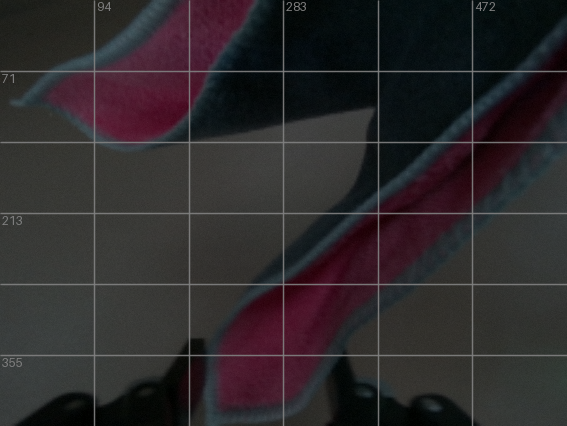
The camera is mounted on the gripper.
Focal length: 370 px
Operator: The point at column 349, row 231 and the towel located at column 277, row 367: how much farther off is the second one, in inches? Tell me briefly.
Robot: Looks like 1.4 inches.
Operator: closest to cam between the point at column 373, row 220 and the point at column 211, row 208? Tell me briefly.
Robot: Closer: the point at column 373, row 220
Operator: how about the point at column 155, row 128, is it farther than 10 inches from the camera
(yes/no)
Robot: No
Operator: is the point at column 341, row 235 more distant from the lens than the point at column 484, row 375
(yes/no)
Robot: No
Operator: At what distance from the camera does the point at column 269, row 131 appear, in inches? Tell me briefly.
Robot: Approximately 18.8 inches.
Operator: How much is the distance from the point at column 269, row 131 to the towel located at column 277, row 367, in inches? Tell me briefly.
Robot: About 14.3 inches apart.
